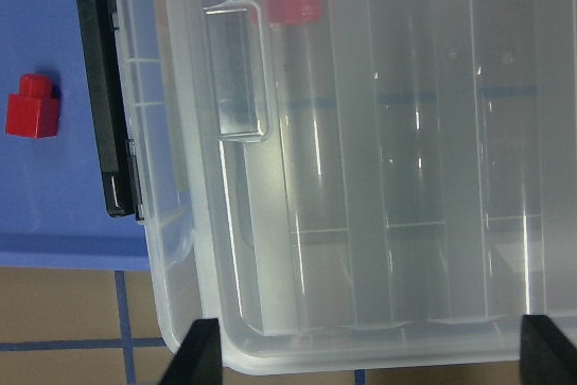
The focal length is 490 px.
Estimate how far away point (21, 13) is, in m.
0.470
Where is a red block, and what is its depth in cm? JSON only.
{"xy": [32, 108], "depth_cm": 45.0}
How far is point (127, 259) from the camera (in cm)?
47.4
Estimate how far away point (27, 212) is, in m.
0.494
